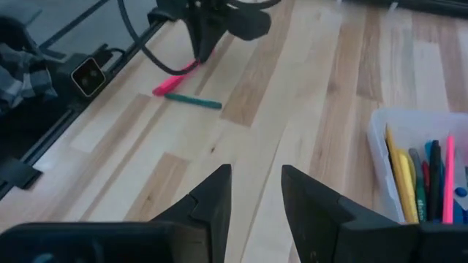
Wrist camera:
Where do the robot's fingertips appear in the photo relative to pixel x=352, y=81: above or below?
below
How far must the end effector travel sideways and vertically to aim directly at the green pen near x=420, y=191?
19.7 cm to the right / 9.7 cm down
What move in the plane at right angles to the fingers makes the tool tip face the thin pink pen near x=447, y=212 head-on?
19.6 cm to the right / 9.6 cm down
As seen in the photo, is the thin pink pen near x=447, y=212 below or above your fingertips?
below
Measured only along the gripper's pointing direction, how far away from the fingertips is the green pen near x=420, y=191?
12.8 cm
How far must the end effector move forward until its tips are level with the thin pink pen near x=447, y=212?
9.2 cm
